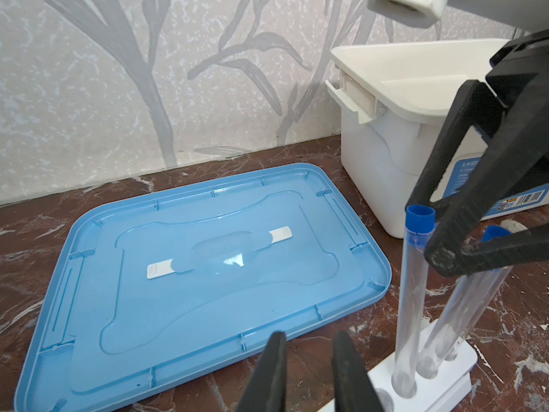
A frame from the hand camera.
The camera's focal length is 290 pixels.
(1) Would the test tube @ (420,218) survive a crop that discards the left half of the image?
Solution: Yes.
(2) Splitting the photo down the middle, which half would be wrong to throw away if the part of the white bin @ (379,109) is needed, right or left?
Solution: Right.
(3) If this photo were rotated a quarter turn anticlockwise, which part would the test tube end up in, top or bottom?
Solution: Top.
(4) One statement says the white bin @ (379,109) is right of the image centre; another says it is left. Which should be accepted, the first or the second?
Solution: The first.
